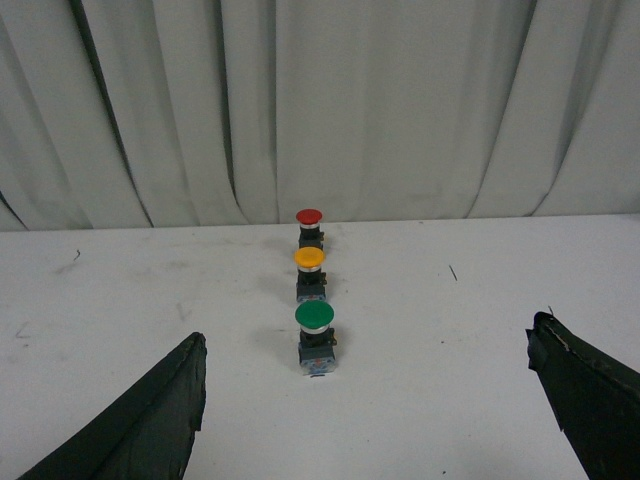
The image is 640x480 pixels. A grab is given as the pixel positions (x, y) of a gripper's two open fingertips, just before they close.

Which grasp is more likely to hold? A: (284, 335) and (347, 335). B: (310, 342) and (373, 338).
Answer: A

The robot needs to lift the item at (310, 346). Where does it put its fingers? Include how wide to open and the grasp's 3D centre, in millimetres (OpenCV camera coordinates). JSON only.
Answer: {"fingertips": [[287, 335], [345, 333]], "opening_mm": 59, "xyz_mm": [-5, 92, 406]}

